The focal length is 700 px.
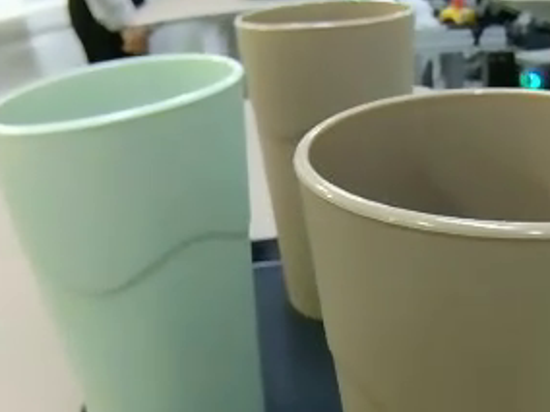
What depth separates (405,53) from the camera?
31.5cm

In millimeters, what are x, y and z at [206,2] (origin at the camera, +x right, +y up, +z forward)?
(-220, 627, 2115)

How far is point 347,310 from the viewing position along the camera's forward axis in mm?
129

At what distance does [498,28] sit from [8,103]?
7.134 feet

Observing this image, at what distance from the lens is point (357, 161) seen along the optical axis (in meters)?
0.165

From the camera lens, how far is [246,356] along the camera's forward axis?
0.251m

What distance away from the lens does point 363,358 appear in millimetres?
131

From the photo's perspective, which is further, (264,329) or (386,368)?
(264,329)

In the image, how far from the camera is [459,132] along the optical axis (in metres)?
0.175

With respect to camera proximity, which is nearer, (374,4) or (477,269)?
(477,269)

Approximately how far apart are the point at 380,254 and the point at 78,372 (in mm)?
161

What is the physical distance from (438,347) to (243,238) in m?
0.124

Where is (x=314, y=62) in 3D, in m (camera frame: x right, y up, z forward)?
(0.016, 0.061, 0.298)

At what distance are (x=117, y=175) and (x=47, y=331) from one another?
0.788 feet

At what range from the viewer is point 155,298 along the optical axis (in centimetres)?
21.4

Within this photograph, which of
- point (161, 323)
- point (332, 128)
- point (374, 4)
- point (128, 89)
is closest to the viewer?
point (332, 128)

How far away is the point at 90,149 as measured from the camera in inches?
7.43

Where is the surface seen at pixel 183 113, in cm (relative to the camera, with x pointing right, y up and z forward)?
(-2.6, 2.6, 19.6)

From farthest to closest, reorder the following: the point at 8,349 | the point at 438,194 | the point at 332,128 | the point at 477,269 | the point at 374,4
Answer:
1. the point at 8,349
2. the point at 374,4
3. the point at 438,194
4. the point at 332,128
5. the point at 477,269

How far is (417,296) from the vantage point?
0.373ft

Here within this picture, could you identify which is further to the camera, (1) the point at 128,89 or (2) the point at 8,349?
(2) the point at 8,349

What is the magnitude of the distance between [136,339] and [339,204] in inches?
4.83

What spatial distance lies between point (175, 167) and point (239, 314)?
0.064 meters
